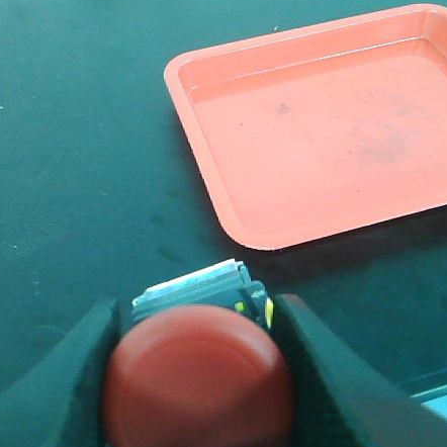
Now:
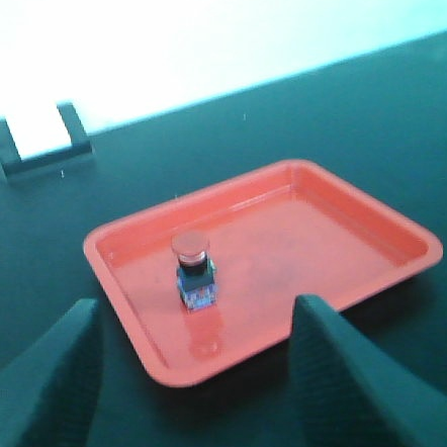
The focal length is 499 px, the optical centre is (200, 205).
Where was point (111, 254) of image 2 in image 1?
[194, 86]
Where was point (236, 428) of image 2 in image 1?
[307, 301]
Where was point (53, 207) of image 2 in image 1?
[134, 19]
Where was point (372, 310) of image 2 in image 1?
out of view
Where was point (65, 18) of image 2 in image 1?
out of view
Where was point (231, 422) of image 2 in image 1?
[303, 294]
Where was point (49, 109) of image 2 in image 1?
out of view
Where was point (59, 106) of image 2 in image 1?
out of view
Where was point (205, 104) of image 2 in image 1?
out of view
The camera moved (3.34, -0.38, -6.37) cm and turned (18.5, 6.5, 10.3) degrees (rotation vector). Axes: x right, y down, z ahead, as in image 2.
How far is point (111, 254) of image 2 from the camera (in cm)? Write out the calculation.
Same point in image 1: (194, 86)
Lens distortion: small
Corrected for the turn = (194, 86) rotated by (-18.5, -6.5, -10.3) degrees = (131, 256)
Disparity in x = 131 − 111 = 20 px
Pixels from centre = 131 − 200 = -69 px
Depth = (focal length × move right − pixels from centre × move ahead) ÷ disparity = (499 × 3.34 − (-69) × (-6.37)) ÷ 20 = (1666.66 − 439.53) ÷ 20 = 1227.13 ÷ 20 = 61.4 cm
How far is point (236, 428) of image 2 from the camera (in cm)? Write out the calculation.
Same point in image 1: (307, 301)
Lens distortion: small
Corrected for the turn = (307, 301) rotated by (-18.5, -6.5, -10.3) degrees = (290, 462)
Disparity in x = 290 − 236 = 54 px
Pixels from centre = 290 − 200 = 90 px
Depth = (focal length × move right − pixels from centre × move ahead) ÷ disparity = (499 × 3.34 − 90 × (-6.37)) ÷ 54 = (1666.66 − (-573.3)) ÷ 54 = 2239.96 ÷ 54 = 41.5 cm
